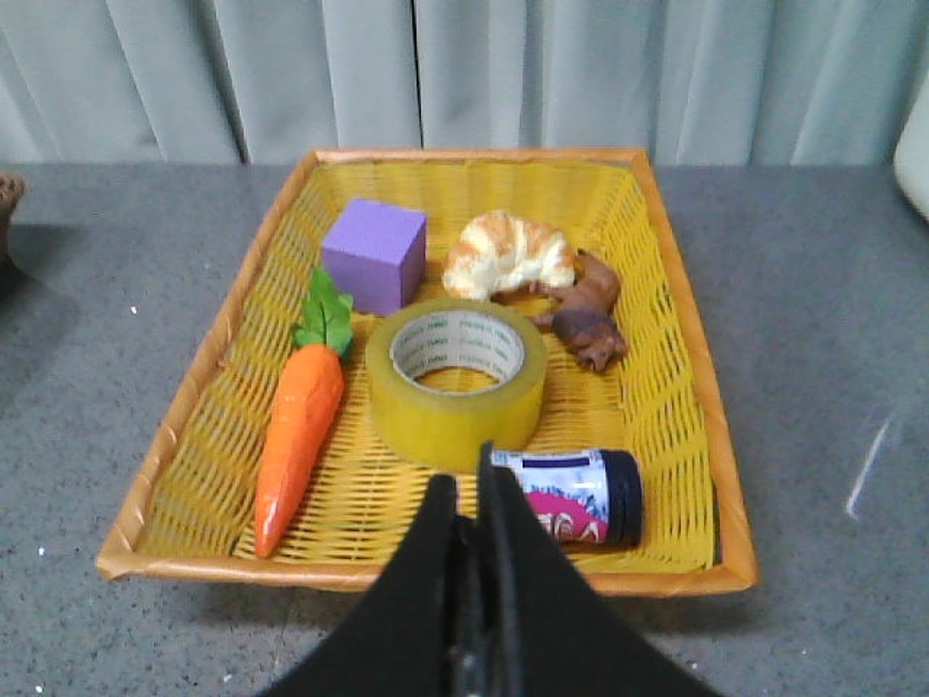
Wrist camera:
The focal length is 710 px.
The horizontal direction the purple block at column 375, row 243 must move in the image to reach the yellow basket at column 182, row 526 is left.
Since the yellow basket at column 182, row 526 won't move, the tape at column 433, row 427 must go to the left in the image to meet it.
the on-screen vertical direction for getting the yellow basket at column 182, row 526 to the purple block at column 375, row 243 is up
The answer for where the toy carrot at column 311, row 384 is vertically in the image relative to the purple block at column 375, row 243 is down.
